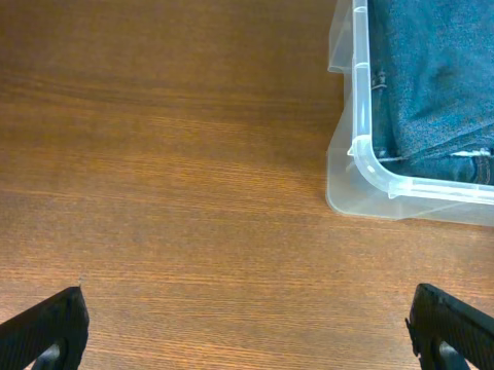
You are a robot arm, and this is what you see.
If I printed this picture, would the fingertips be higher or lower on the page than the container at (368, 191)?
In the picture, the fingertips appear lower than the container at (368, 191).
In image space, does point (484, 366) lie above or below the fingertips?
Point (484, 366) appears below the fingertips in the image.
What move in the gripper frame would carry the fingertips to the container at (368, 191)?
Go 0.075 m to the right, 0.024 m down and 0.118 m forward.
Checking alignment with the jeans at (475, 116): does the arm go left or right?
From what I can see, right.
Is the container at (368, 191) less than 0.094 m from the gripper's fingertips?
No
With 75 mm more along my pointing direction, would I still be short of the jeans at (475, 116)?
Yes
